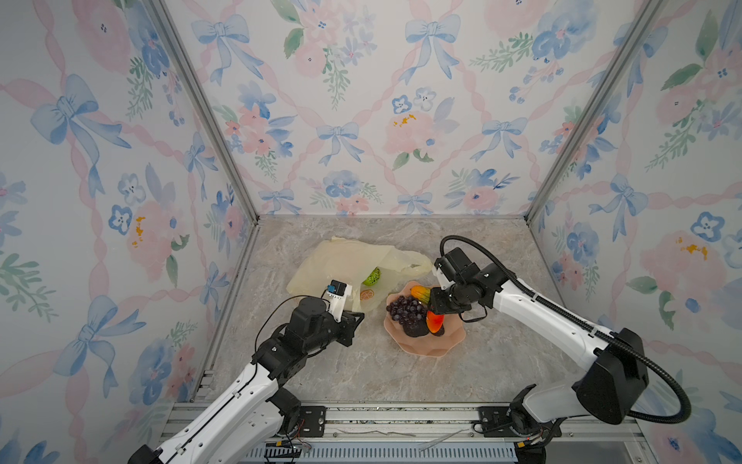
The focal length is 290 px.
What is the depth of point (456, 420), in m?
0.77
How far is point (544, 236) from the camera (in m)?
1.20
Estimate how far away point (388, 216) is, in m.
1.28
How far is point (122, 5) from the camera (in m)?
0.63
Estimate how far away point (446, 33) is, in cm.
78.6
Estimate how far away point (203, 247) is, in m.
0.91
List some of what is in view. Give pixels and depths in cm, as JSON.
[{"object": "aluminium base rail", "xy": [457, 432], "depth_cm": 74.4}]
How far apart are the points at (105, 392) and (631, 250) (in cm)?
128.5
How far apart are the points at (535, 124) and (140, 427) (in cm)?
139.5
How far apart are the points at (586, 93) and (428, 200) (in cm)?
60.8
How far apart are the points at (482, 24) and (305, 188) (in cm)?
78.1
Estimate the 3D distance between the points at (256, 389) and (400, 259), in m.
0.58
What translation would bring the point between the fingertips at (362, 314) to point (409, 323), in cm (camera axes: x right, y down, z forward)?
13.6, 4.9, 9.8
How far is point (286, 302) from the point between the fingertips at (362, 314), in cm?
21.3
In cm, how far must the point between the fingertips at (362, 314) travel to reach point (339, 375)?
21.7
